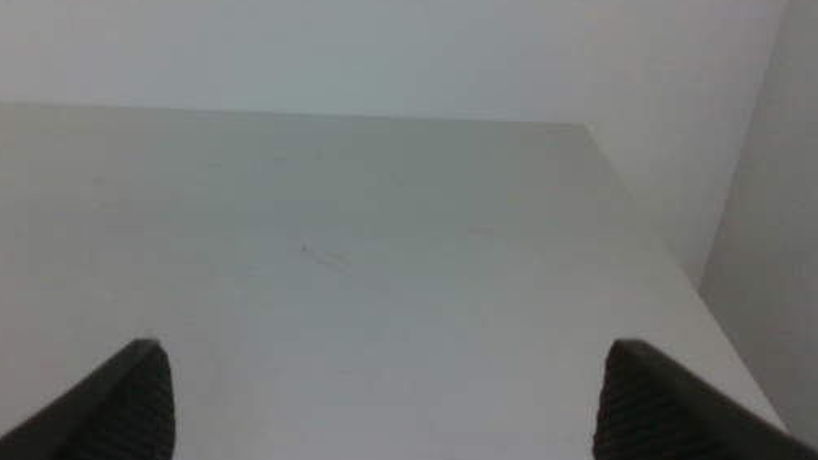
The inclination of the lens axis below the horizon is 29 deg.
